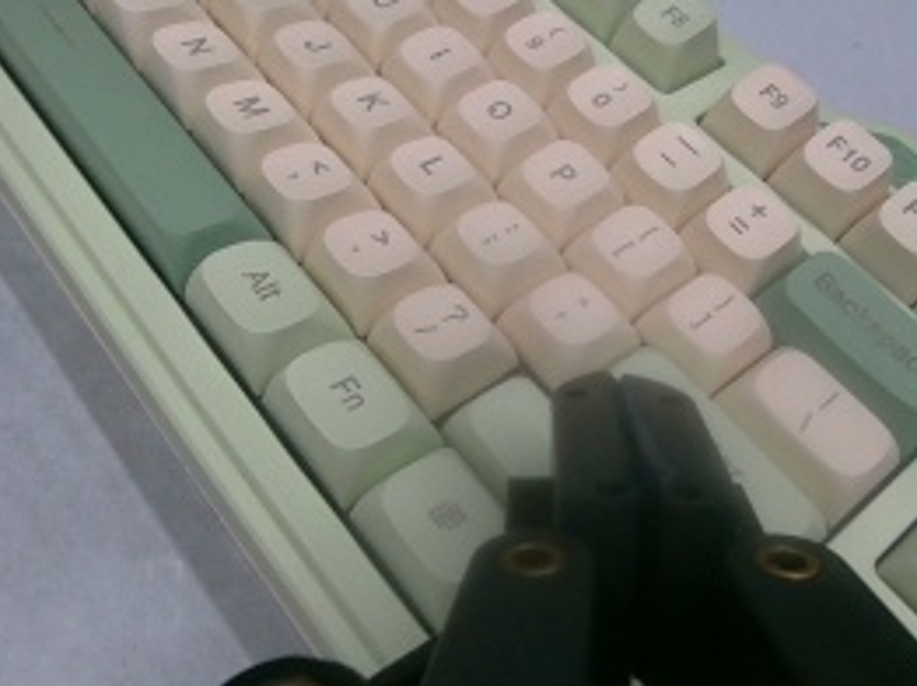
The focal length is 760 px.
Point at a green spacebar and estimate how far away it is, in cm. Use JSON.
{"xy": [183, 215], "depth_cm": 12.1}
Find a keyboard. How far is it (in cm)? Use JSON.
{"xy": [386, 211], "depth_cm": 13.4}
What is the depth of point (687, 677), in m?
0.080
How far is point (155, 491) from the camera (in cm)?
12.6
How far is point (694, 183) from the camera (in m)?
0.137
